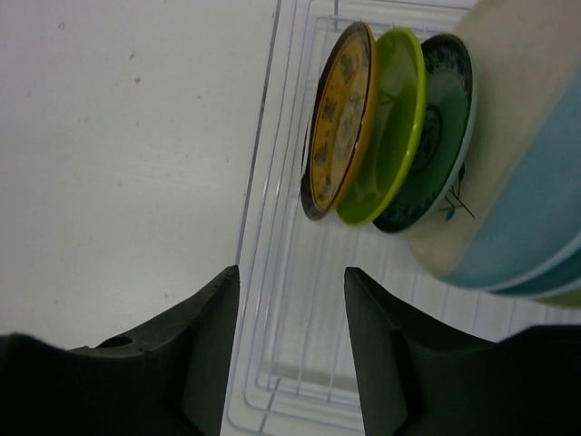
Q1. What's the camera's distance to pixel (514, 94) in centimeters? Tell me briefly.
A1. 21.6 cm.

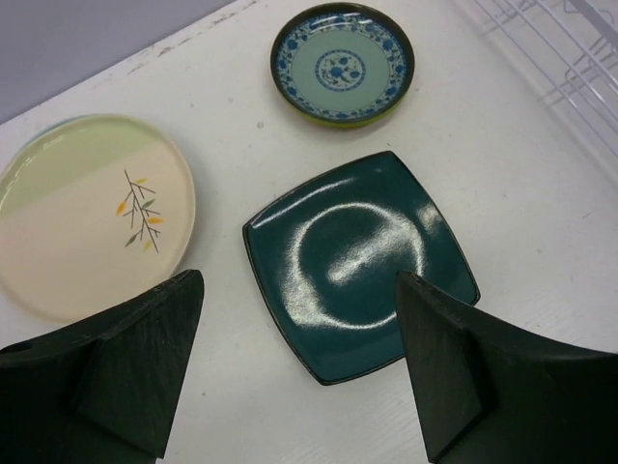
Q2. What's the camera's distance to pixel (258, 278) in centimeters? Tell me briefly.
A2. 35.2 cm.

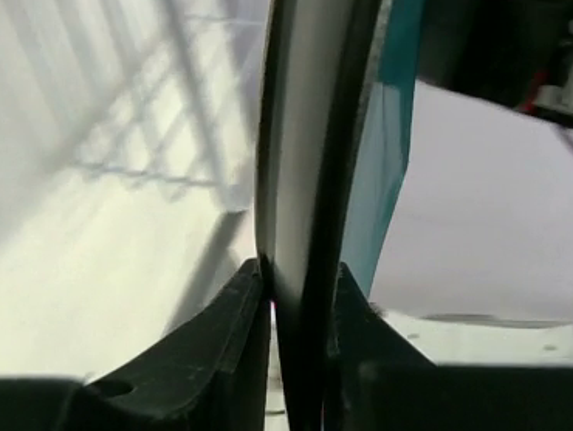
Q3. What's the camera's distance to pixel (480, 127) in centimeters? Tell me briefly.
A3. 72.7 cm.

